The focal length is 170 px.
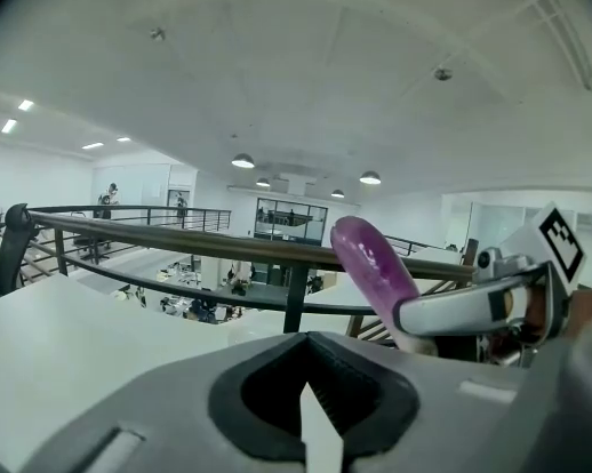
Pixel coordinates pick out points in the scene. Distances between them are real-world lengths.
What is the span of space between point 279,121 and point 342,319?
4811 mm

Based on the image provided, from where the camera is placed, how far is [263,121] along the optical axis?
4.22 m

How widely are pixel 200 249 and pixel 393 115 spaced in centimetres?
429.3

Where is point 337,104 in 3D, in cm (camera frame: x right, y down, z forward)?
(84.1, -284.0, 317.3)

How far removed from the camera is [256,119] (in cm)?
413.1

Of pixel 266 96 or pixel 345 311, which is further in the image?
pixel 266 96

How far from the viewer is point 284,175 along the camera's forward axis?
7.12 meters

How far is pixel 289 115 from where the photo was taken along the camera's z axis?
3901 millimetres

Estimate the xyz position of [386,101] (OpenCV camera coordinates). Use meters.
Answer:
(1.697, -2.674, 2.652)

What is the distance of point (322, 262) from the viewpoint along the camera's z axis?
1.913 feet

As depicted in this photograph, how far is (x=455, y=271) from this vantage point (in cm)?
65.8

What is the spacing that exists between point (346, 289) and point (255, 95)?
4.25 metres

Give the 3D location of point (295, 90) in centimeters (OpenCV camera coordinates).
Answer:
(-5.2, -297.3, 298.6)

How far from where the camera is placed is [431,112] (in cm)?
242.1

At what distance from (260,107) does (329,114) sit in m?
1.65

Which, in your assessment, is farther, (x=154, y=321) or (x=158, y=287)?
(x=158, y=287)

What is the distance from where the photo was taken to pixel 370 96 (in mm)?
2673

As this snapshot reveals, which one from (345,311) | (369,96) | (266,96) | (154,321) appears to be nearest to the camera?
(154,321)

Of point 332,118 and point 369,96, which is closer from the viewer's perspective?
point 369,96

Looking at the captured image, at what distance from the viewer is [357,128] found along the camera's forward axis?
12.705 ft

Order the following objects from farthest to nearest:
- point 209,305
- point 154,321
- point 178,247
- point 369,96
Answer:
point 209,305 → point 369,96 → point 178,247 → point 154,321

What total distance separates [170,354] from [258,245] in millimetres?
410

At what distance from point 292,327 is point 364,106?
4.17m
